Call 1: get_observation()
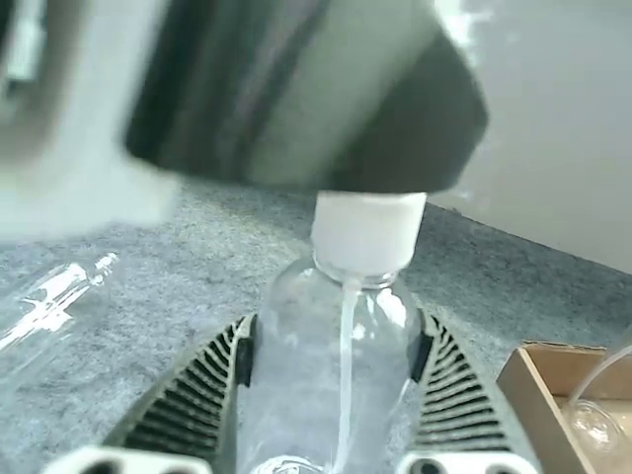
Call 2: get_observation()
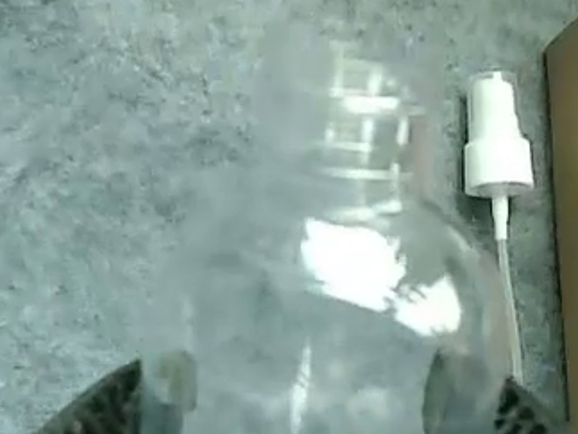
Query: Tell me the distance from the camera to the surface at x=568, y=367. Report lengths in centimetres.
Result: ~27.7 centimeters
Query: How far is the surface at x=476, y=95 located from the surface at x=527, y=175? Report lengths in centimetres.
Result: ~3.4 centimeters
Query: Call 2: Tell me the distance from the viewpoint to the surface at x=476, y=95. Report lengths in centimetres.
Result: ~28.0 centimeters
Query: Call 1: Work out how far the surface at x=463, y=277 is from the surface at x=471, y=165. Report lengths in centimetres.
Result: ~12.5 centimeters
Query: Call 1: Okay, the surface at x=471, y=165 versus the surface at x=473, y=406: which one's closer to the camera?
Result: The surface at x=473, y=406
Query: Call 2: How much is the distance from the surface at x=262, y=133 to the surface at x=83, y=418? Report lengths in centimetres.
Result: ~18.4 centimeters
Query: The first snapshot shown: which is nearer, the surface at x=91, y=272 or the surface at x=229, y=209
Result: The surface at x=91, y=272
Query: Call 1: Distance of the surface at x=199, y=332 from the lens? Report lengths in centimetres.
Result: ~26.7 centimeters
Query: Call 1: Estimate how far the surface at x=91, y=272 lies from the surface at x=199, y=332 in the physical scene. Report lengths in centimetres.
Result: ~8.7 centimeters
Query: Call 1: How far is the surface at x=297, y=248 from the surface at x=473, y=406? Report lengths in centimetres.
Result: ~27.4 centimeters
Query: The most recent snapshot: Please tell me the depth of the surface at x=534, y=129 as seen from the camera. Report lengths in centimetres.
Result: ~29.4 centimeters
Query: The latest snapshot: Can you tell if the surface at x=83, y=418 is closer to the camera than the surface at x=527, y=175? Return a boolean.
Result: True
